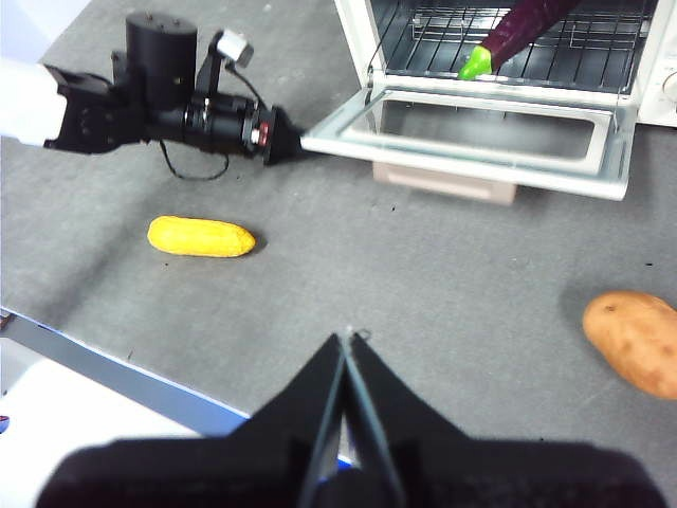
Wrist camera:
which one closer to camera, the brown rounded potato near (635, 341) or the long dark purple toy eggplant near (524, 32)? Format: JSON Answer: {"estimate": "brown rounded potato"}
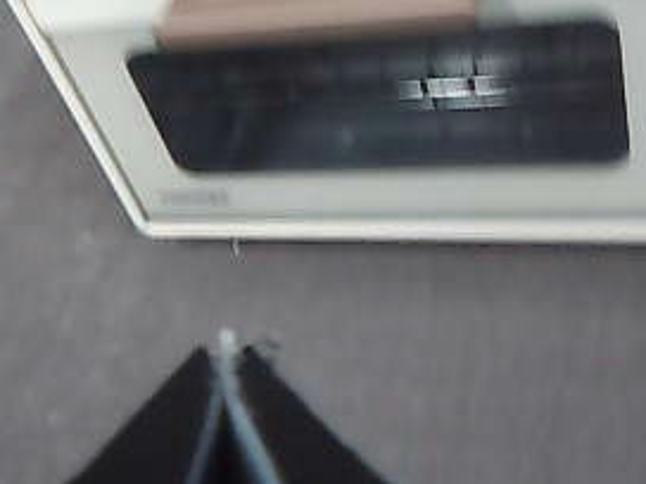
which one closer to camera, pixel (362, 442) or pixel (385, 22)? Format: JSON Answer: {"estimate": "pixel (385, 22)"}
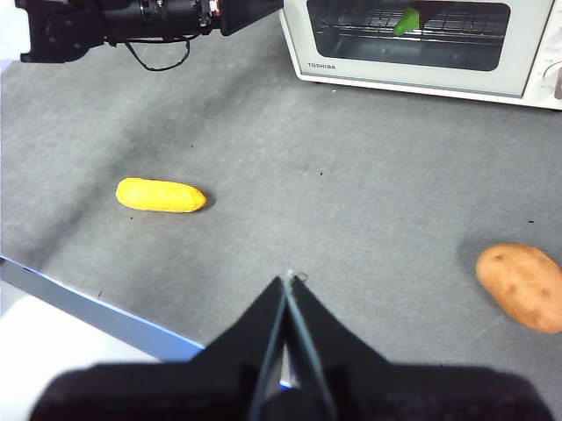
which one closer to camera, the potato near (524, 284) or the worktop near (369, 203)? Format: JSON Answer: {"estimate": "potato"}
